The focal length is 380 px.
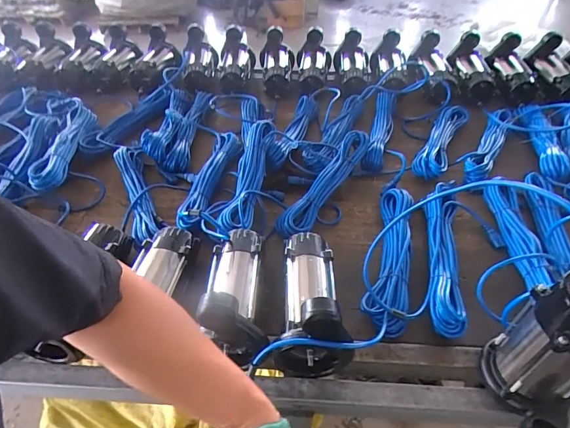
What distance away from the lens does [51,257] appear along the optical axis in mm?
295

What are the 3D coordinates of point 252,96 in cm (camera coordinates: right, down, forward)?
(-8.9, -32.3, 104.5)

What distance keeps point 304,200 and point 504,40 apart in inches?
34.06

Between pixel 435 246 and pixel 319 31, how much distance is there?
733 mm

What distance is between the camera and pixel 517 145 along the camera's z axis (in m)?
0.99

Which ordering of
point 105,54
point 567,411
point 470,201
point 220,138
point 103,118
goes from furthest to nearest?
point 105,54, point 103,118, point 220,138, point 470,201, point 567,411

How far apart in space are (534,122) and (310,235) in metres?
0.75

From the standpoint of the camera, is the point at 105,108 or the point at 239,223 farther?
the point at 105,108

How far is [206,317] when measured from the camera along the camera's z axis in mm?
519

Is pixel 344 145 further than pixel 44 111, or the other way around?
pixel 44 111

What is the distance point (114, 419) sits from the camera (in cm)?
117.9

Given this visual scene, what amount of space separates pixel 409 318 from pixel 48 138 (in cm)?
92.6

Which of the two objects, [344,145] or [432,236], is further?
[344,145]

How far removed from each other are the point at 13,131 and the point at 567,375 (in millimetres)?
1254

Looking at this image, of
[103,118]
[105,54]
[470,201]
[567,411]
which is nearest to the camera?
[567,411]

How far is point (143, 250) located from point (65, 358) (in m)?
0.21

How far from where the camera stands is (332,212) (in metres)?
0.87

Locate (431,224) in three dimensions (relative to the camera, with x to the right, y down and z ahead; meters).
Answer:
(0.296, 0.021, 0.771)

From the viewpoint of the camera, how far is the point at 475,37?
1186 millimetres

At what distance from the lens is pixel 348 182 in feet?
3.06

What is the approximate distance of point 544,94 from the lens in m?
1.12

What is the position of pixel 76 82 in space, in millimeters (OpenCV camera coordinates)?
(-635, -400, 1152)

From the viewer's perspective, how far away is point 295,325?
555 millimetres
